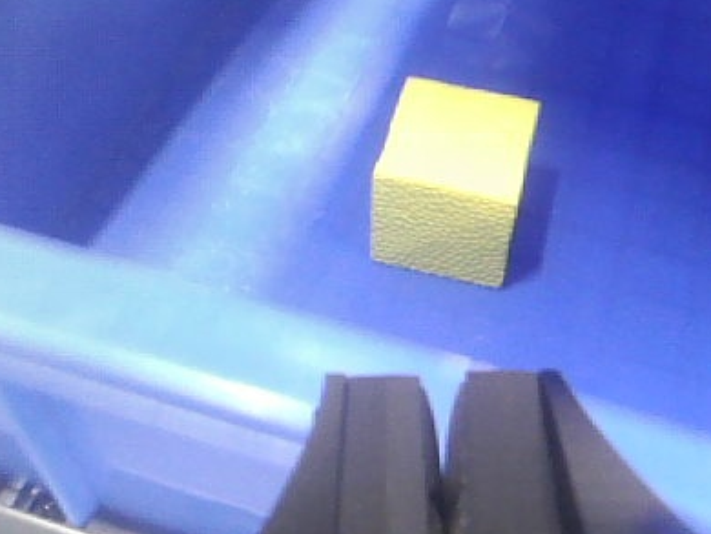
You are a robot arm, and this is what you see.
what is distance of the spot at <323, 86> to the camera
46.8 centimetres, roughly.

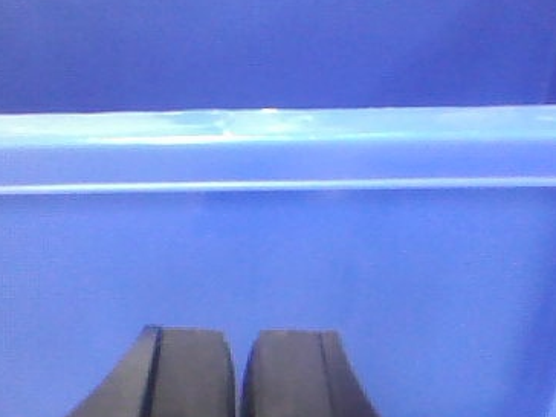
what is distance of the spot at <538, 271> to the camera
22.6 centimetres, roughly.

